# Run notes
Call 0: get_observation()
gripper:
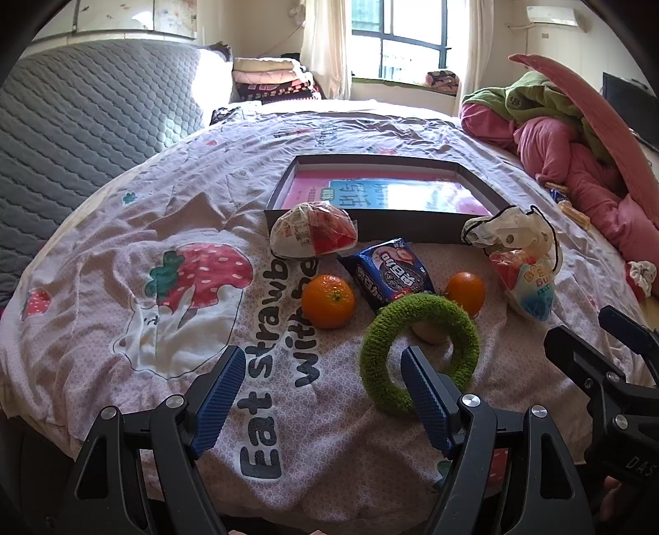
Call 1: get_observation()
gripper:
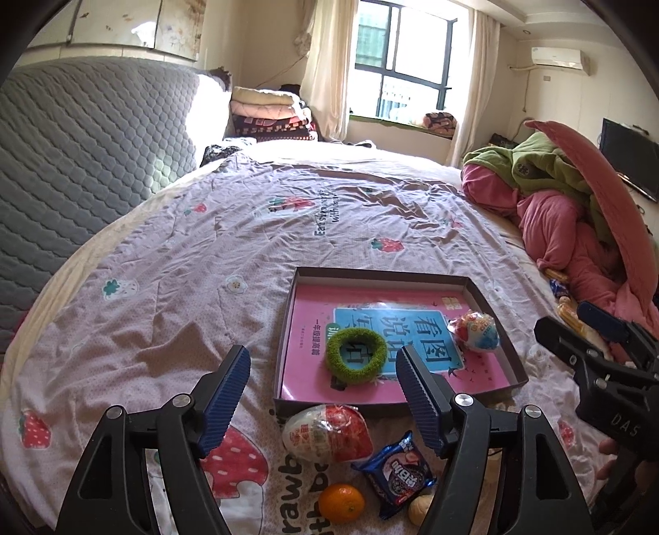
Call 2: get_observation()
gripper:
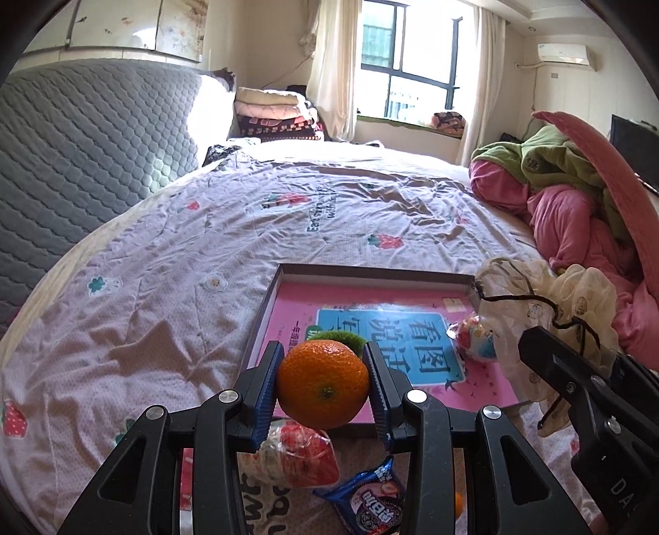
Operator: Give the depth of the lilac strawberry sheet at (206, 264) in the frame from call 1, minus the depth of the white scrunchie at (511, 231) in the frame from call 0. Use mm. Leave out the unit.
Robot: 229
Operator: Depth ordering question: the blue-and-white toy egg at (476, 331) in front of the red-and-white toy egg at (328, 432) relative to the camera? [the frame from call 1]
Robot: Nope
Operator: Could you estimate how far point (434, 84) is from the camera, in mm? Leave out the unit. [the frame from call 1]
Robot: 2504
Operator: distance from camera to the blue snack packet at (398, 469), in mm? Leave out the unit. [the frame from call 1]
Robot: 172
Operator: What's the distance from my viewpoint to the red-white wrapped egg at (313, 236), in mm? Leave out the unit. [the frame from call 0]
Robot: 200
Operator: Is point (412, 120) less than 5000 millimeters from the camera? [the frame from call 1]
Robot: Yep
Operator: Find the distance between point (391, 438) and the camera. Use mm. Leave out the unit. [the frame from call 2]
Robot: 64
